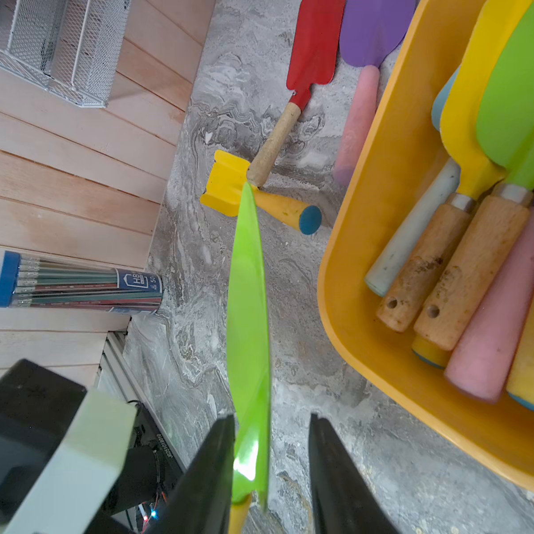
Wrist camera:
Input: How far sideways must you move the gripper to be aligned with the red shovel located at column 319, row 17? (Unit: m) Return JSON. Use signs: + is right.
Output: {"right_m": 0.045}
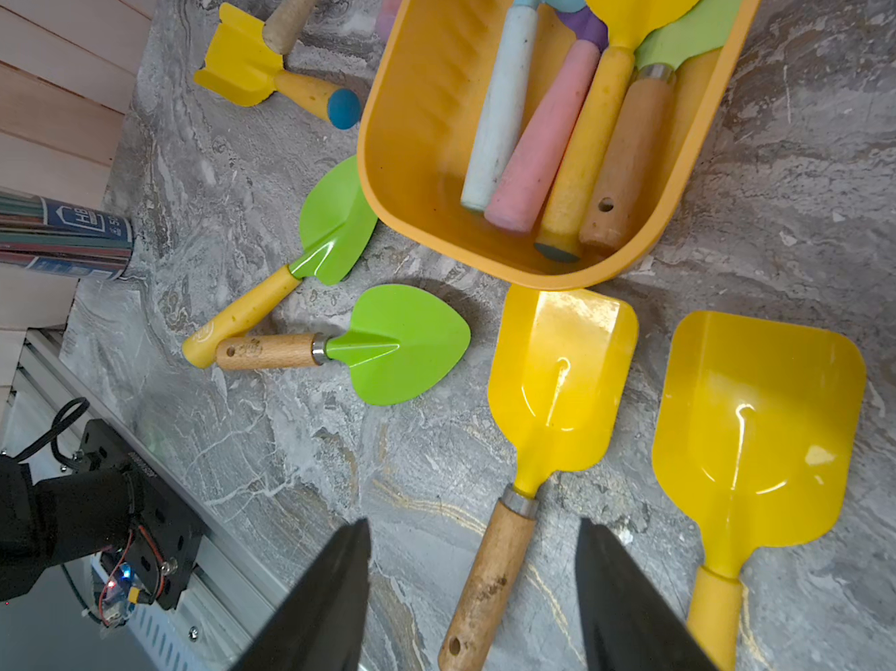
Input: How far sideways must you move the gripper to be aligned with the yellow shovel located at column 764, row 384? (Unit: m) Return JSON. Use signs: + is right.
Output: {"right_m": 0.120}
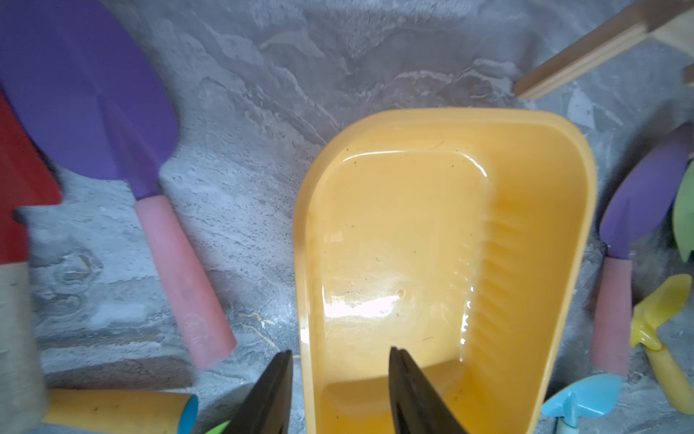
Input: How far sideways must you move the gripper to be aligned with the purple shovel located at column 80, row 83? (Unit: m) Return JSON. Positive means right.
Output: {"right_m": -0.136}
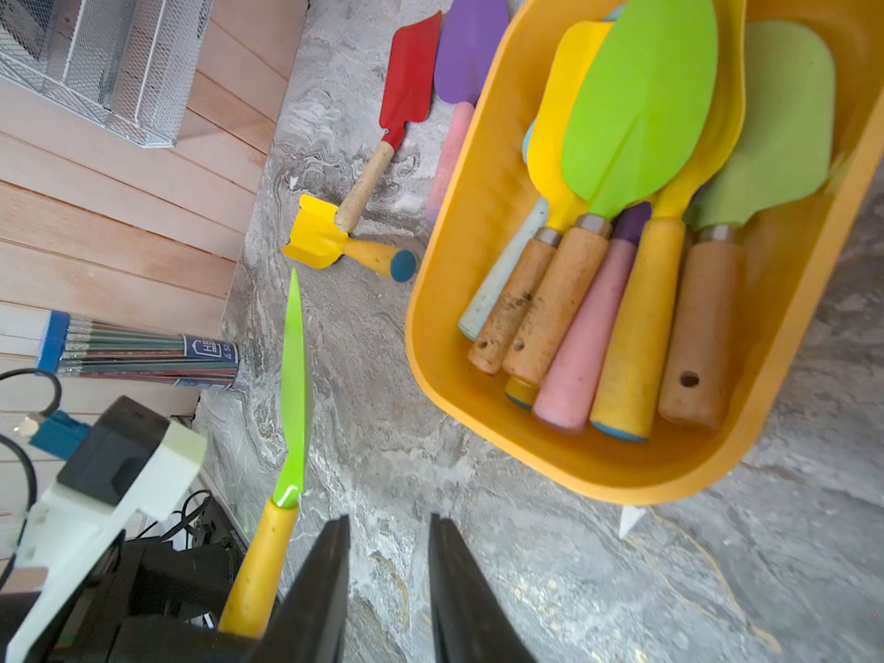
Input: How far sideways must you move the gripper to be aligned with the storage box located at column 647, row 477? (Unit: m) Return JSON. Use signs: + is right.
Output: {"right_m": 0.101}
